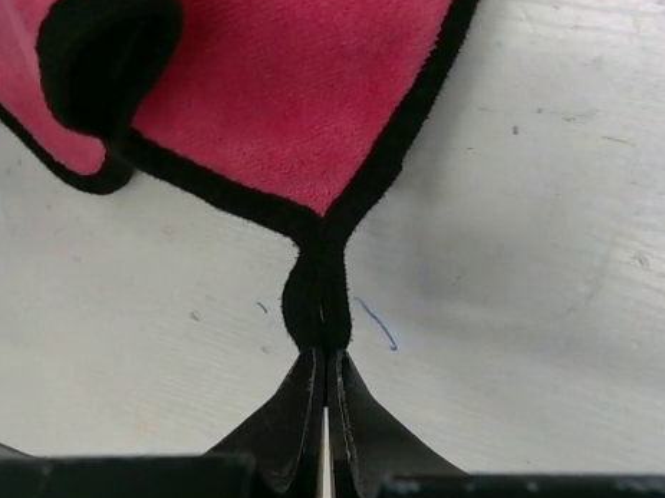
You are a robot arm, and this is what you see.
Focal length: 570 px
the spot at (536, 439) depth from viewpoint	192 millimetres.
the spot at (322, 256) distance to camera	150 millimetres.
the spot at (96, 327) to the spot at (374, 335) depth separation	43 millimetres.
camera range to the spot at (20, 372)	271 millimetres.
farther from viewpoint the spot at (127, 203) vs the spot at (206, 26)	The spot at (127, 203).
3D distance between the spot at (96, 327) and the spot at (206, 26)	145 millimetres.
